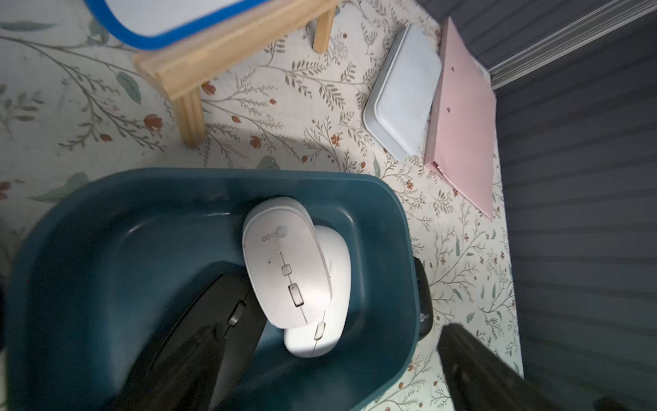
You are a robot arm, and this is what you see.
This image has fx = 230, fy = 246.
How much should the claw move across and up or down to aim at the floral table cover located at 87,124 (cm)?
left 16.1 and up 6.4
How far do I shift left or right to line up with the black mouse located at 227,309 (cm)?
left 7.2
Please find the distance between the white mouse located at 284,259 and the gripper's fingertips. Report lengths in cm. Just the number.
8.0
How much reach is still needed along the approach axis to get level with the black mouse located at 227,309 (cm)? Just the number.
5.3
Along the gripper's pointing direction, how far is the fingertip plane from the floral table cover located at 87,124 (cm)? Just the number.
9.8
